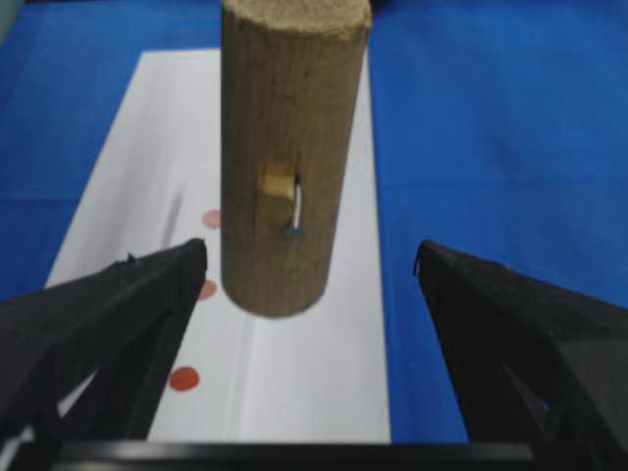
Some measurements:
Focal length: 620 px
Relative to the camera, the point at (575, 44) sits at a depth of 59.0cm.
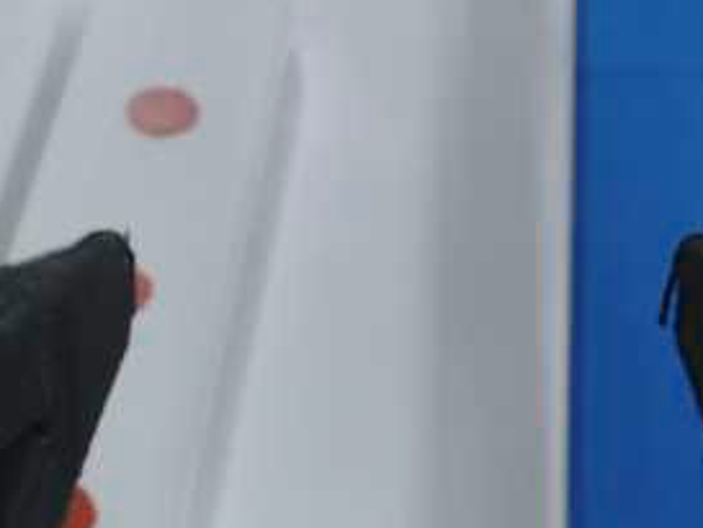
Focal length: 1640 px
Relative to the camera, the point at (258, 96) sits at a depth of 42.4cm.
